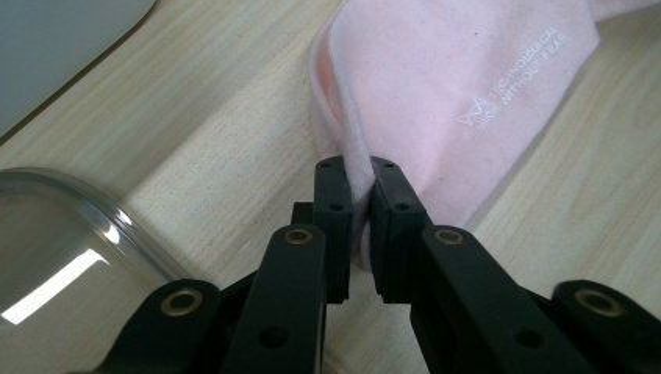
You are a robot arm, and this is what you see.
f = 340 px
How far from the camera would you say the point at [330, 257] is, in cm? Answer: 7.9
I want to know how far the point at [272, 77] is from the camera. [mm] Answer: 123
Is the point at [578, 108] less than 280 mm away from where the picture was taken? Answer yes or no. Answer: yes
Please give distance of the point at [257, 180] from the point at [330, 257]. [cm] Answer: 4.7
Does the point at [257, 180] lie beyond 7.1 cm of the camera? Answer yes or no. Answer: yes
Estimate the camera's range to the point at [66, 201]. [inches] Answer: 4.2
